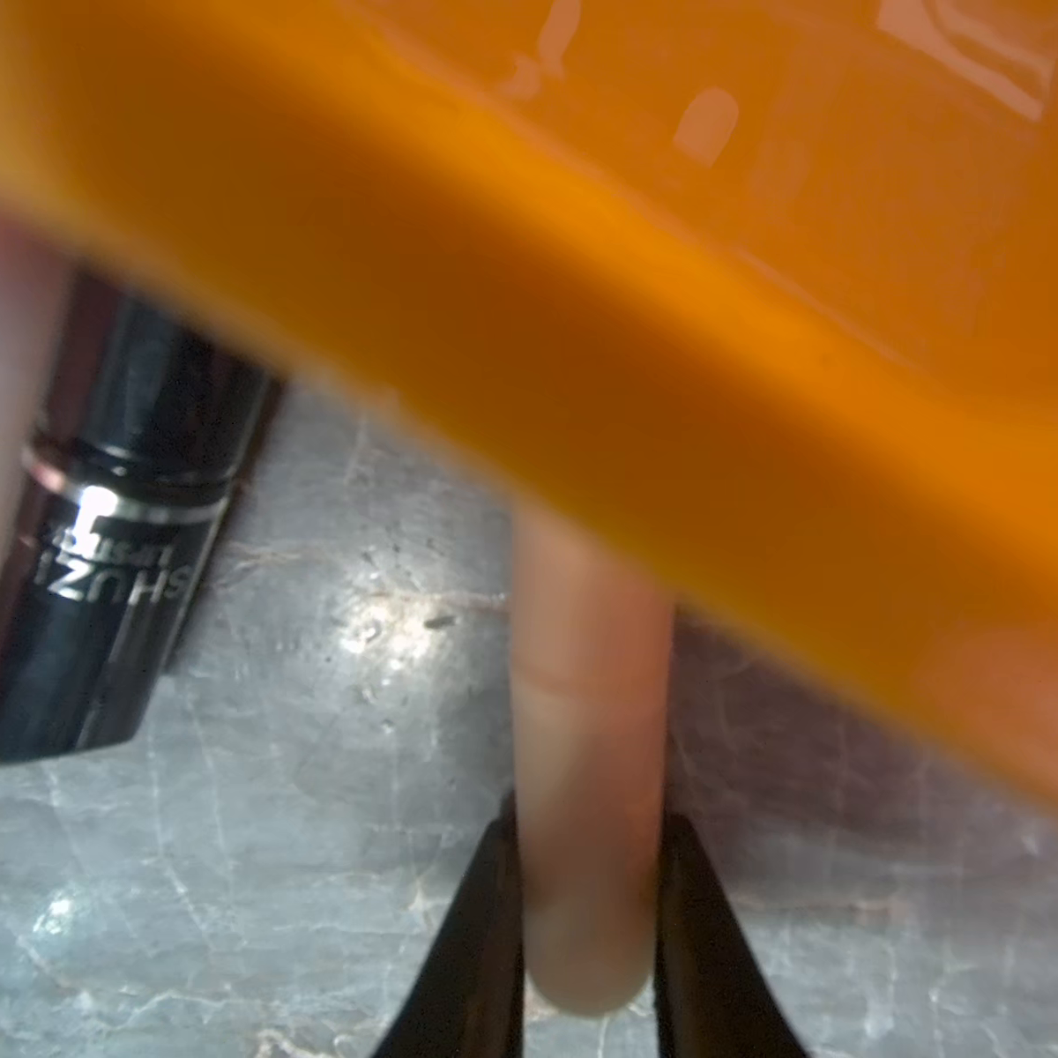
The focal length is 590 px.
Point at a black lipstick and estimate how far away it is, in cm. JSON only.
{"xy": [152, 406], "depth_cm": 6.5}
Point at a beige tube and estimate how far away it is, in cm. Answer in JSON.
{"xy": [582, 872], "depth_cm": 7.8}
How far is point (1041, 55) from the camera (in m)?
0.065
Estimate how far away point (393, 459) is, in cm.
8.2
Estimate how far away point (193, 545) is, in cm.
7.4
